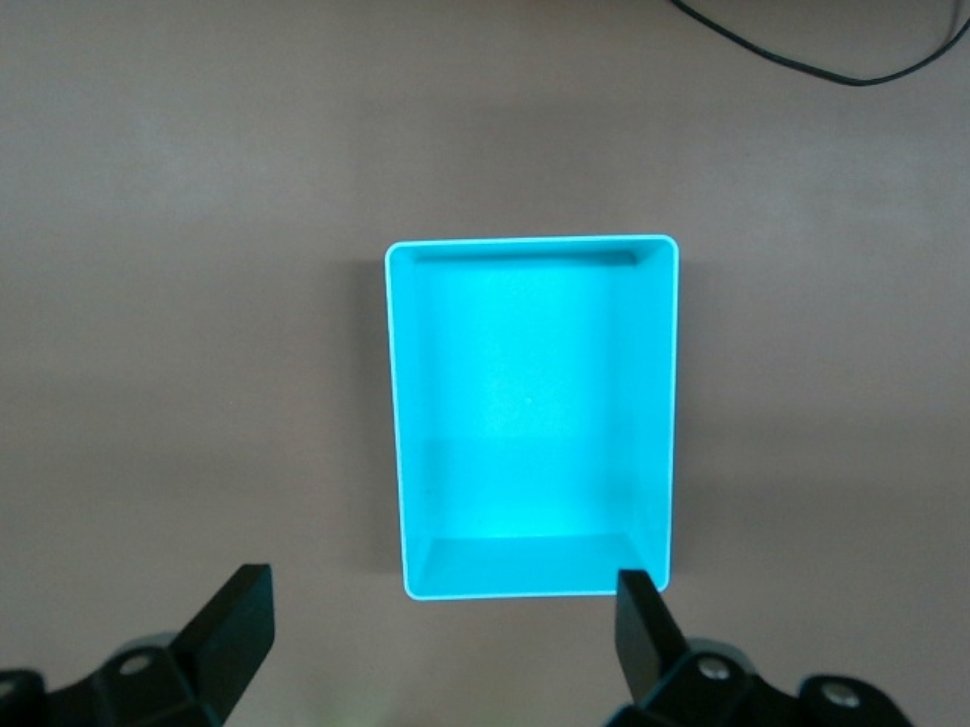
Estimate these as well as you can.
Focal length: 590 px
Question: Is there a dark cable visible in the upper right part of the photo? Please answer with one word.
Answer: Yes

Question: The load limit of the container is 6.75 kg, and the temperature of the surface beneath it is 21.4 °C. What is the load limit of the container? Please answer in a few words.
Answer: 6.75 kg

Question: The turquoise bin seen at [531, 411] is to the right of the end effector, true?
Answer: yes

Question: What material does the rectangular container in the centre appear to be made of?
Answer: Smooth plastic

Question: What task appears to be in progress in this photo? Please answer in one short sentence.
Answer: A gripper appears to be positioned over an empty container, possibly to pick it up or place something in it.

